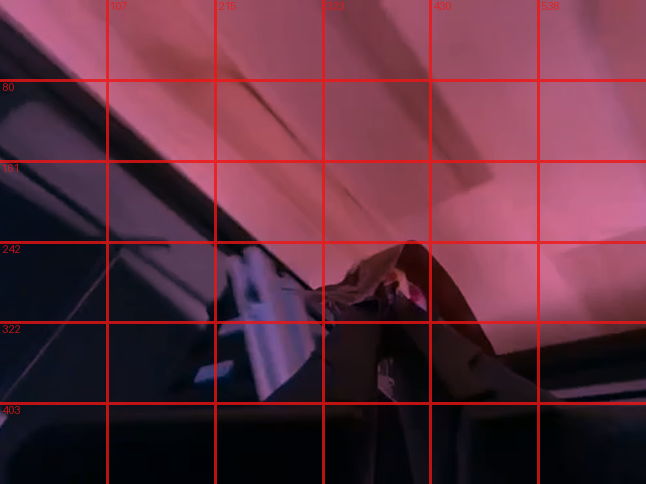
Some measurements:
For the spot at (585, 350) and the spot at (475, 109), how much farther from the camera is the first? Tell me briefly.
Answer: Estimated 5.3cm.
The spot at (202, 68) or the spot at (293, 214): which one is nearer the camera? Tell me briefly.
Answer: The spot at (202, 68) is nearer the lens.
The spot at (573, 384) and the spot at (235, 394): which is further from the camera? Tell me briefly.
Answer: The spot at (235, 394) is deeper.
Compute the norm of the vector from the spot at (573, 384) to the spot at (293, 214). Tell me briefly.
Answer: About 13.0cm apart.
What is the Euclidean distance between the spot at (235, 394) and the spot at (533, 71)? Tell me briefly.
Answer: roughly 28.8cm
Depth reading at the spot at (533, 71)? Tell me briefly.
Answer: It's roughly 10.3cm from the lens.
